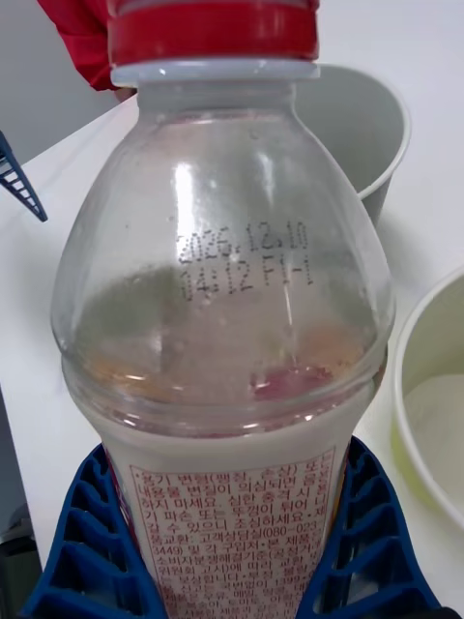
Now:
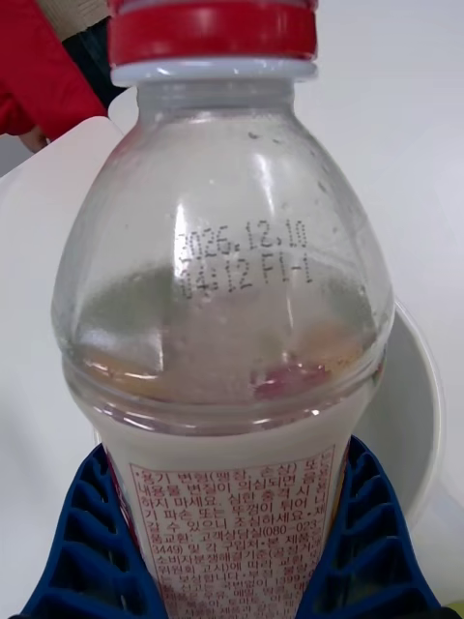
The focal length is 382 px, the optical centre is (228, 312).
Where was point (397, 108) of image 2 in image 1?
[429, 46]
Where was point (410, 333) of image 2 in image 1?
[395, 101]
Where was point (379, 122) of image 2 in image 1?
[412, 57]
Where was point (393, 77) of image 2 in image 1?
[428, 24]
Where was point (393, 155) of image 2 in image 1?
[421, 79]
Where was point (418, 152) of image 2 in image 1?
[442, 76]
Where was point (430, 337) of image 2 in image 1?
[438, 200]
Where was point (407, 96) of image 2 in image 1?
[438, 36]
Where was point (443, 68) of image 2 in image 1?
out of view
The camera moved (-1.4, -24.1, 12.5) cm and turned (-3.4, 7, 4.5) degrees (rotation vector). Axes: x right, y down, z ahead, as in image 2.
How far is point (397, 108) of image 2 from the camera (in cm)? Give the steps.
In image 1: (429, 46)
Lens distortion: too large to triangulate
Depth ≈ 55.9 cm
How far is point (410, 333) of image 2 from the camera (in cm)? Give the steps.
In image 1: (395, 101)
Lens distortion: small
With the camera's turn undone = (395, 101) rotated by (3.4, -7, -4.5) degrees = (329, 69)
Parallax in y = 69 − 333 = -264 px
Pixels from centre = 69 − 312 = -243 px
Depth = (focal length × move down − pixels from centre × move ahead) ÷ parallax = (382 × (-24.1) − (-243) × 12.5) ÷ (-264) = (-9206.2 − (-3037.5)) ÷ (-264) = -6168.7 ÷ (-264) = 23.4 cm
